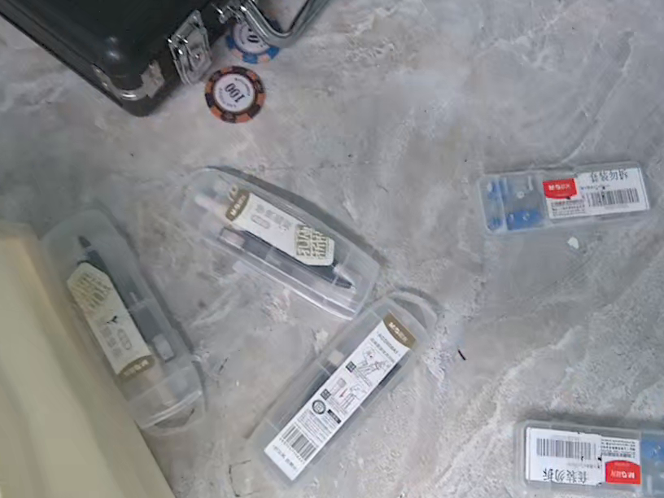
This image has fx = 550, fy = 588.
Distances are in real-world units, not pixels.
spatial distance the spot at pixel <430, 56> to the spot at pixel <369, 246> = 152 mm
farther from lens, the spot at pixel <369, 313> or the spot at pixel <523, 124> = The spot at pixel <523, 124>
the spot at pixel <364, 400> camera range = 331 mm
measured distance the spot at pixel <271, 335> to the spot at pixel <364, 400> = 73 mm
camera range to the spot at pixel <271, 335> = 356 mm
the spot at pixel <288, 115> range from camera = 408 mm
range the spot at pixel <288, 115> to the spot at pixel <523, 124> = 178 mm
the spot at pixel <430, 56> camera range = 436 mm
